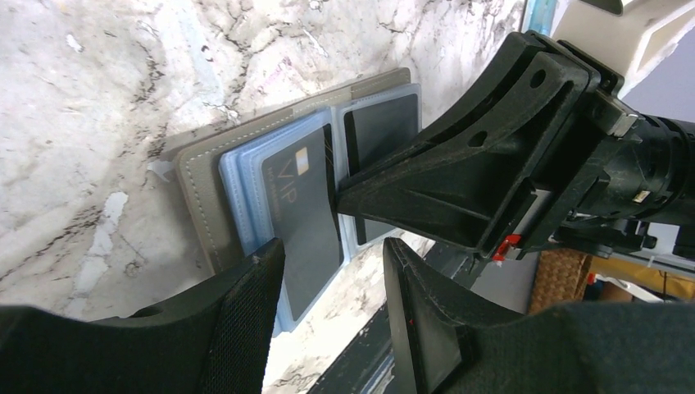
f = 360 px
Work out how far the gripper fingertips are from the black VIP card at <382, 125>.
Distance is 8.8 centimeters.
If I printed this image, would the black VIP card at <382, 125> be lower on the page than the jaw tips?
No.
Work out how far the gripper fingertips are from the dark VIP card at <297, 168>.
Distance is 4.0 centimeters.
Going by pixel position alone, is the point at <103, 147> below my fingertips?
No.
